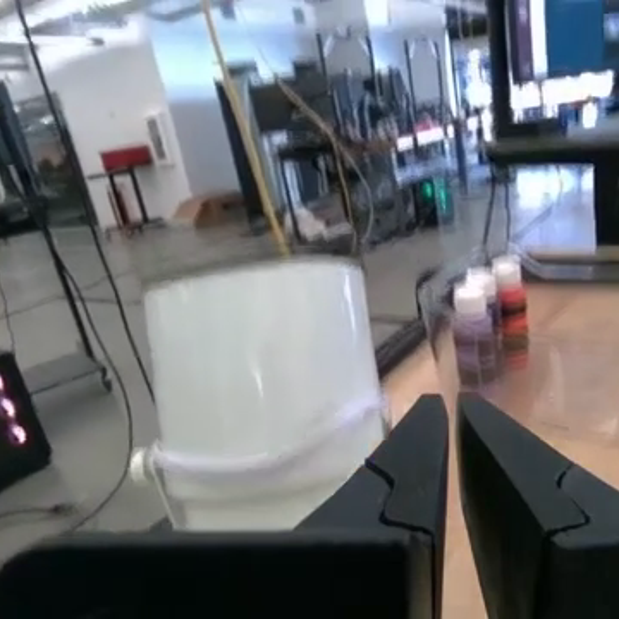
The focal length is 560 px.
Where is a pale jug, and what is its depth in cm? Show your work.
Pixel: (270, 404)
Edges: (155, 393), (380, 393)
Size in pixels = 380 - 155 = 225 px
Physical size: about 9.8 cm
Depth = focal length * physical size / size in pixels = 560 * 9.8 / 225 = 24.4 cm
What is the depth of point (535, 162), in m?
1.270
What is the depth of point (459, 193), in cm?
508.8
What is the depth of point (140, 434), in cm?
218.7
